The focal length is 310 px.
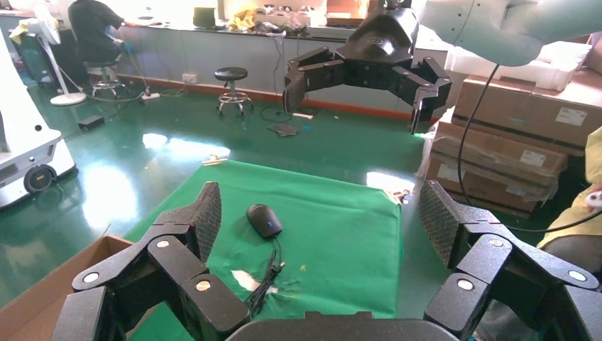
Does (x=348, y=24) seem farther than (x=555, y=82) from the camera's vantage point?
Yes

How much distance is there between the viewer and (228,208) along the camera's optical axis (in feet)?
2.54

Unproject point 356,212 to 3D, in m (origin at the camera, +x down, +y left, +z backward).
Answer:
(0.095, -0.137, -0.782)

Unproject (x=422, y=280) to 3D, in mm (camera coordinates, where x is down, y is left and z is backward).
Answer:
(518, -584, -1495)

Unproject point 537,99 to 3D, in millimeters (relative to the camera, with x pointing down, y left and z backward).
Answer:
(-364, -1140, -1482)

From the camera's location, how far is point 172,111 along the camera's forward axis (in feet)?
10.40

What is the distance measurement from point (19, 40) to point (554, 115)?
473.6 cm

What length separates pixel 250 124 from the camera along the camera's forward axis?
2926 mm

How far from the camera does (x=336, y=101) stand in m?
3.29

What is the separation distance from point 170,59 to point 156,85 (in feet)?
1.42

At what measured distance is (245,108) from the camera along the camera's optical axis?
3262 mm

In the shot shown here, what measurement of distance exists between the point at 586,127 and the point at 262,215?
1619mm

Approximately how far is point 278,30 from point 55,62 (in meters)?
2.41

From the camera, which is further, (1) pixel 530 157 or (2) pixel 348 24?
(2) pixel 348 24

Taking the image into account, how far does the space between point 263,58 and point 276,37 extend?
1.005 feet

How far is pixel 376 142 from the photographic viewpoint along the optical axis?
2683mm

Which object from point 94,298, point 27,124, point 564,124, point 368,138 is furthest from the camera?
point 368,138

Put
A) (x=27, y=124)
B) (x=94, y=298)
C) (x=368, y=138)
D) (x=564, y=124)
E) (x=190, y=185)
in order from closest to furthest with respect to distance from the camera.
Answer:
(x=94, y=298), (x=190, y=185), (x=564, y=124), (x=27, y=124), (x=368, y=138)

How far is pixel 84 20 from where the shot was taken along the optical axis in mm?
3067

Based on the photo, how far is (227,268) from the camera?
621mm

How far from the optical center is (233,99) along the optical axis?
3.20 m

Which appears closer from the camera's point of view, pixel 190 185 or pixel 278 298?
pixel 278 298

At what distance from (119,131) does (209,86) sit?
1.21 meters
